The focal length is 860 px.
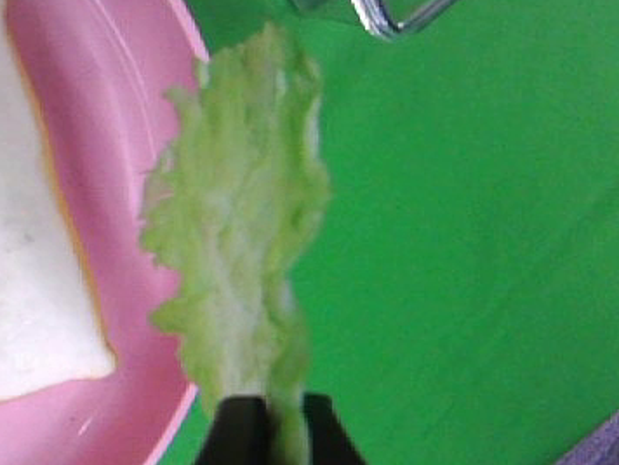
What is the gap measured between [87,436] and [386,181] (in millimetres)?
129

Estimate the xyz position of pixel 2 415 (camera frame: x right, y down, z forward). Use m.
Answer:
(-0.083, 0.050, 0.230)

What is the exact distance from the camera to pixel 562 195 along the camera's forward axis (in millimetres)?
344

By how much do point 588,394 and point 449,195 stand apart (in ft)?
0.41

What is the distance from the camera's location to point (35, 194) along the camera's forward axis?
0.677ft

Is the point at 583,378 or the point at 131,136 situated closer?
the point at 131,136

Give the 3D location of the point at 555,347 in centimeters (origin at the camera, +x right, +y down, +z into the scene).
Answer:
(10.1, 4.7, 35.9)

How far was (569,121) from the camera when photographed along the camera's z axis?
0.34 m

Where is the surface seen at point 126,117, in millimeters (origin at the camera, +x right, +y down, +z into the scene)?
(-49, -31, 228)

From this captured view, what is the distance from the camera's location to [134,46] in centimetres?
21.8

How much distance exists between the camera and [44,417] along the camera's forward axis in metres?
0.24

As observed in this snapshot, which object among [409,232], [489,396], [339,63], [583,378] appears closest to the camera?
[339,63]

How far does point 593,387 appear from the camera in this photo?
378 millimetres

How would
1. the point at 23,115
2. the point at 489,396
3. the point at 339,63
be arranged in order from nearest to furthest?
the point at 23,115 → the point at 339,63 → the point at 489,396

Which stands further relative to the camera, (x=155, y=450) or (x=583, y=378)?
(x=583, y=378)

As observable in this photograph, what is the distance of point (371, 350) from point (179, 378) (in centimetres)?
9.2

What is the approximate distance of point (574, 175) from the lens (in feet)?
1.13

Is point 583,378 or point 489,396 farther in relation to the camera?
point 583,378

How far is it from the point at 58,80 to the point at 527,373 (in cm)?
22.5

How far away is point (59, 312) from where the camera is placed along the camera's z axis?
0.701 feet

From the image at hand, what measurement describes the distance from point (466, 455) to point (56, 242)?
0.20 metres

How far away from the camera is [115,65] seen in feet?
0.72

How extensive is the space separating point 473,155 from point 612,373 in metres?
0.13
